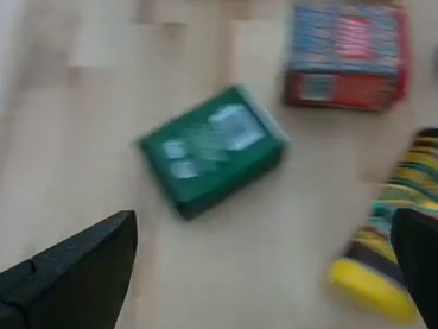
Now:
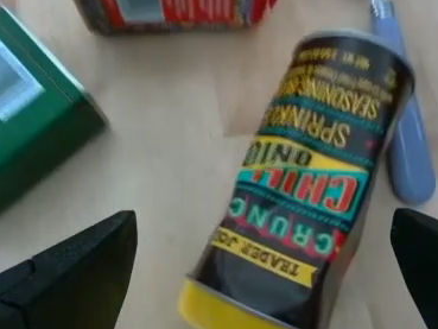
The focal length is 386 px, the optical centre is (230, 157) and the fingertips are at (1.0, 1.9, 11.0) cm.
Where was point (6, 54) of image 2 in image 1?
[243, 113]
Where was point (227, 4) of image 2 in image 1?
[372, 98]
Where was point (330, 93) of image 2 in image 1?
out of view
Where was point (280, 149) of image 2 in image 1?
[405, 192]
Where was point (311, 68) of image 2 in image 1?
[430, 148]
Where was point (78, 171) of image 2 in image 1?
[260, 189]
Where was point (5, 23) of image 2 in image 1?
[242, 95]
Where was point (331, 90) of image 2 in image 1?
out of view
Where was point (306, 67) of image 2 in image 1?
[427, 147]
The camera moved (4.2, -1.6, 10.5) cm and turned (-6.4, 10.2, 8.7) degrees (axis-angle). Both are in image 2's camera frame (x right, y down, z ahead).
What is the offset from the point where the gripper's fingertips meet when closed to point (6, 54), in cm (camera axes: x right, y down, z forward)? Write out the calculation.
In image 1: (243, 113)
Lens distortion: small
With the camera's turn undone = (243, 113) rotated by (6.4, -10.2, -8.7) degrees = (163, 72)
Shift in x = 163 - 6 = 157 px
Pixels from centre = 163 - 230 = -67 px
Depth = (focal length × move right - pixels from centre × move ahead) / shift = (386 × 4.2 - (-67) × 10.5) / 157 = (1621.2 - (-703.5)) / 157 = 2324.7 / 157 = 14.8 cm
Right of the camera = (x - centre x) × depth / focal length = (6 - 230) × 14.8 / 386 = -8.6 cm
Down from the camera = (y - centre y) × depth / focal length = (54 - 157) × 14.8 / 386 = -3.9 cm
From the fingertips = (right, down, depth) - fingertips = (-8.6, -3.9, 14.8) - (1.0, 1.9, 11.0) = (-9.6, -5.8, 3.8) cm
Between the fingers? no
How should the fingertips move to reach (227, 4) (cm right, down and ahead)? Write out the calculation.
In image 1: (372, 98)
Lens distortion: small
With the camera's turn undone = (372, 98) rotated by (6.4, -10.2, -8.7) degrees = (287, 41)
Shift in x = 287 - 227 = 60 px
Pixels from centre = 287 - 230 = 57 px
Depth = (focal length × move right - pixels from centre × move ahead) / shift = (386 × 4.2 - 57 × 10.5) / 60 = (1621.2 - 598.5) / 60 = 1022.7 / 60 = 17.0 cm
Right of the camera = (x - centre x) × depth / focal length = (227 - 230) × 17.0 / 386 = -0.1 cm
Down from the camera = (y - centre y) × depth / focal length = (4 - 157) × 17.0 / 386 = -6.7 cm
From the fingertips = (right, down, depth) - fingertips = (-0.1, -6.7, 17.0) - (1.0, 1.9, 11.0) = (-1.1, -8.6, 6.0) cm
Between the fingers? no
